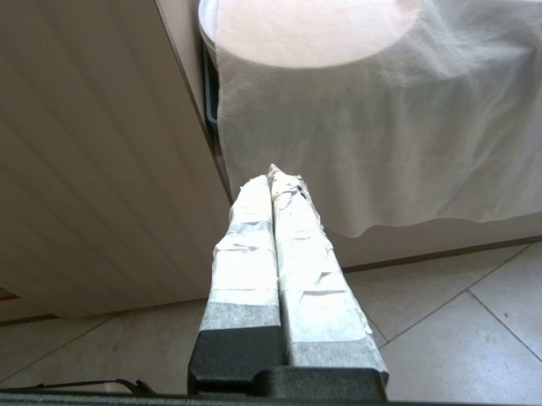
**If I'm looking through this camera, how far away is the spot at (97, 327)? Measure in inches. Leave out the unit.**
28.9

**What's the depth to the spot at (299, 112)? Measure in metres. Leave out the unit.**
0.371

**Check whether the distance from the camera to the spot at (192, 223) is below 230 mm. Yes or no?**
No

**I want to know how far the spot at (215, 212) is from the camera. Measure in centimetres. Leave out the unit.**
46.1

